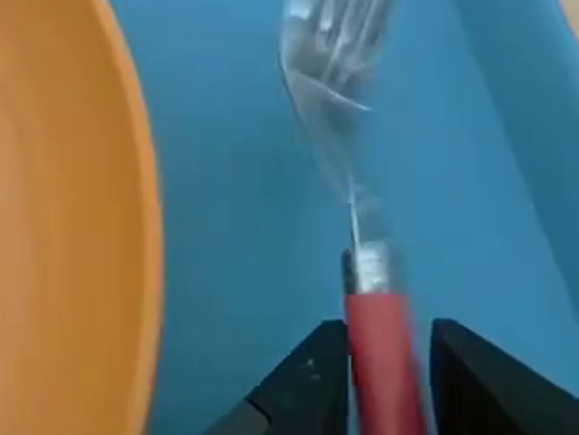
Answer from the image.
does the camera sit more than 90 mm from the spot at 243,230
Yes.
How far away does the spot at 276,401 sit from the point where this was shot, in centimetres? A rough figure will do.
7 cm.
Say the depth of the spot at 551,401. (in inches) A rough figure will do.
3 in.
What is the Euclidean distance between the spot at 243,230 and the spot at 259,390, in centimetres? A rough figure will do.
6 cm.
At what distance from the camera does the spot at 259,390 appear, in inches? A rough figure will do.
3 in.
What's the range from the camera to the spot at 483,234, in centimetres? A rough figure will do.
16 cm.
